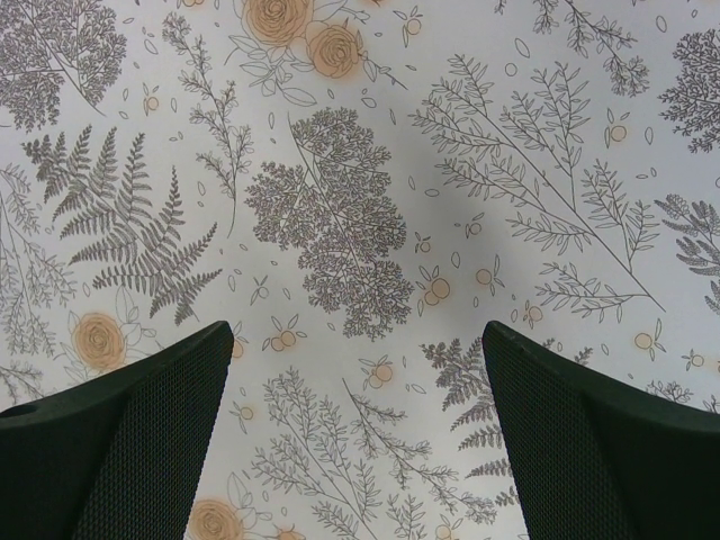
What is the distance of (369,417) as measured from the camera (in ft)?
0.865

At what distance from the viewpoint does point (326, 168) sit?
0.248m

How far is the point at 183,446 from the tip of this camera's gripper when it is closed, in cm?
6.3

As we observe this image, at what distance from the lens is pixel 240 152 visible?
0.257 meters

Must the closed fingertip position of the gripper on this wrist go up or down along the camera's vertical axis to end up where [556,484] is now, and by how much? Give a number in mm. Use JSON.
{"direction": "down", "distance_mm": 26}

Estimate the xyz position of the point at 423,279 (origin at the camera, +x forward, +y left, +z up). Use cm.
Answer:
(24.6, -3.5, -0.3)

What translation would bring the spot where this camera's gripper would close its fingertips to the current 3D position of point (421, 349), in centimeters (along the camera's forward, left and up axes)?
(10.3, -3.6, -2.3)

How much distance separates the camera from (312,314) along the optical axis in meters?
0.262

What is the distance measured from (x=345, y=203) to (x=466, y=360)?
0.365 feet

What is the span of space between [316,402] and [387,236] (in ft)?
0.359

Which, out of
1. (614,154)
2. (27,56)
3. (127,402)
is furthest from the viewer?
(27,56)

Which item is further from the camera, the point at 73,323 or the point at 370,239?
the point at 73,323

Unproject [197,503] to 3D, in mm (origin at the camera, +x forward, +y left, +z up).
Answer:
(297, 110, -155)

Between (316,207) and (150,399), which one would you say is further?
(316,207)

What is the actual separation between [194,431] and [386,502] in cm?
19.1

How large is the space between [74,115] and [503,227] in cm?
26.9

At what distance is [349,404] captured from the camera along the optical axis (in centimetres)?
26.5

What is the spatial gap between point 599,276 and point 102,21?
0.319m

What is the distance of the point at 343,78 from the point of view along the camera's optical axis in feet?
0.785

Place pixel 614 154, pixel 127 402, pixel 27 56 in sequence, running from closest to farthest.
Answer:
pixel 127 402 → pixel 614 154 → pixel 27 56

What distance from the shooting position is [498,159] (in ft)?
0.754

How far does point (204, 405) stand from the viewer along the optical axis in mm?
124

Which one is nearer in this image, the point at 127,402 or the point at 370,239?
the point at 127,402

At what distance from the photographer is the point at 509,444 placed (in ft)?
0.414

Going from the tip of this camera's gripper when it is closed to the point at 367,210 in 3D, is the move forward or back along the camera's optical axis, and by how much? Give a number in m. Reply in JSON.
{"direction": "forward", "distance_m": 0.098}

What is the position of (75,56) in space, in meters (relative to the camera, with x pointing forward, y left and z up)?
(0.269, 0.175, 0.134)

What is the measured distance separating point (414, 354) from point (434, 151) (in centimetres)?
11.3
